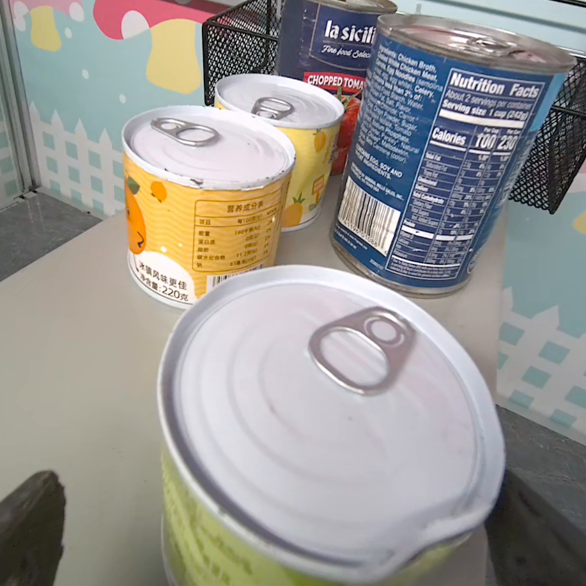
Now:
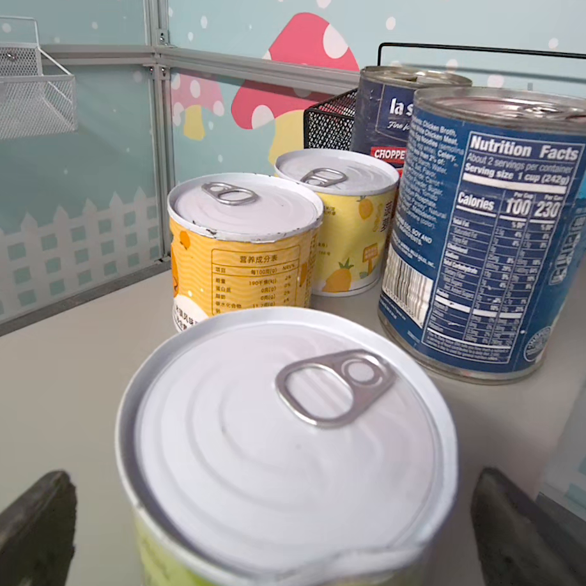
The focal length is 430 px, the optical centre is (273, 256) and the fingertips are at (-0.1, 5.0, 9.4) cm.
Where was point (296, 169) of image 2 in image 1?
[239, 98]
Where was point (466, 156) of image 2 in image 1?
[445, 92]
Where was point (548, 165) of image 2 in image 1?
[514, 102]
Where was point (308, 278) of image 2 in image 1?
[281, 219]
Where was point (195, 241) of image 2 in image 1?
[173, 193]
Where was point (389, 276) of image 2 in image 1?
[348, 208]
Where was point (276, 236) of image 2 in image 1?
[265, 181]
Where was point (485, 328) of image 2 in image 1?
[443, 251]
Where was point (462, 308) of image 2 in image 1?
[426, 235]
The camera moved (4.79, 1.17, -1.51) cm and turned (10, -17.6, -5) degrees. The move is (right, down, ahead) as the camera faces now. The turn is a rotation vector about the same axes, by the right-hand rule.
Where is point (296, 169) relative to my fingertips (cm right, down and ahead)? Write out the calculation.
Match in image 1: (239, 98)
Lens distortion: small
With the camera's turn undone = (239, 98) rotated by (-10, 17.6, 5) degrees = (382, 180)
Parallax in x = 382 - 296 = 86 px
Pixels from centre = 382 - 273 = 109 px
Depth = (focal length * move right - pixels from centre * move ahead) / parallax = (430 * 4.79 - 109 * (-1.51)) / 86 = (2059.7 - (-164.59)) / 86 = 2224.29 / 86 = 25.9 cm
Right of the camera ≈ 1.4 cm
Down from the camera ≈ -4.9 cm
Offset = (right, down, depth) - fingertips = (1.4, -4.9, 25.9) - (-0.1, 5.0, 9.4) = (1.5, -9.9, 16.5) cm
If I closed now, would that point be between the fingertips? no
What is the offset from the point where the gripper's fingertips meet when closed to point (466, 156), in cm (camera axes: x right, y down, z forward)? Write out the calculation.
Match in image 1: (445, 92)
Lens distortion: small
With the camera's turn undone = (445, 92) rotated by (-10, 17.6, 5) degrees = (625, 174)
Parallax in x = 625 - 466 = 159 px
Pixels from centre = 625 - 273 = 352 px
Depth = (focal length * move right - pixels from centre * move ahead) / parallax = (430 * 4.79 - 352 * (-1.51)) / 159 = (2059.7 - (-531.52)) / 159 = 2591.22 / 159 = 16.3 cm
Right of the camera ≈ 7.4 cm
Down from the camera ≈ -3.6 cm
Offset = (right, down, depth) - fingertips = (7.4, -3.6, 16.3) - (-0.1, 5.0, 9.4) = (7.5, -8.6, 6.9) cm
If I closed now, would that point be between the fingertips? no
